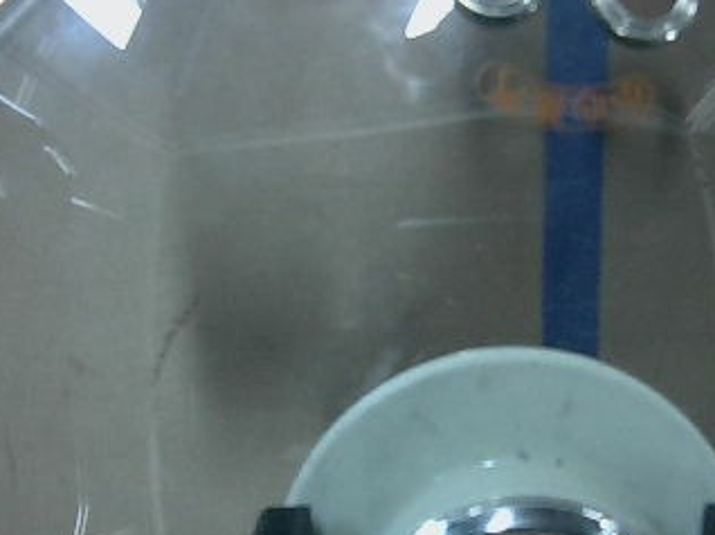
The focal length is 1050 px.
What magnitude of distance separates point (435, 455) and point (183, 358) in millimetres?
65

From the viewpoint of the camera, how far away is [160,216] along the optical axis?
7.34 inches

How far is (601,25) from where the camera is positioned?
0.177m

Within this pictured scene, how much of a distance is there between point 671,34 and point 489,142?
0.117 feet

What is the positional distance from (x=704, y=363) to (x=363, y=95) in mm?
78

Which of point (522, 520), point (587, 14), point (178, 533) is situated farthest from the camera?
point (178, 533)

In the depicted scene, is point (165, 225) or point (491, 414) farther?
point (165, 225)

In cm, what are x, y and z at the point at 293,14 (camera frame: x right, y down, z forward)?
(-1.1, -4.2, 17.9)

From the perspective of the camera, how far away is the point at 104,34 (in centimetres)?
18.1

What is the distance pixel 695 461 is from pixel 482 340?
0.174ft

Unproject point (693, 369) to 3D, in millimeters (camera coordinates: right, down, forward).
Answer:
(61, 19, 187)

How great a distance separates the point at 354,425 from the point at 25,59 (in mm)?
87

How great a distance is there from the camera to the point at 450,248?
0.185 m

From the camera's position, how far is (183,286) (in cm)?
18.8

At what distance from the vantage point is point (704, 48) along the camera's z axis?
17.7cm

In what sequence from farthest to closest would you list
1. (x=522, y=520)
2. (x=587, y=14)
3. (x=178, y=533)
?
(x=178, y=533), (x=587, y=14), (x=522, y=520)

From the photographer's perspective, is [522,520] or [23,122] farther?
[23,122]

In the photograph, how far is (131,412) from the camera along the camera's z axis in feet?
0.633

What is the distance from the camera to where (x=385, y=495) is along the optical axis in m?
0.141

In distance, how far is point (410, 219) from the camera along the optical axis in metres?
0.185

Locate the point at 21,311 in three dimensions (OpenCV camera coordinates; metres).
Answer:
(-0.059, 0.008, 0.190)

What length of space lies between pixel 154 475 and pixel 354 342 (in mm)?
45

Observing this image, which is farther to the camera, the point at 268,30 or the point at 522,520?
the point at 268,30
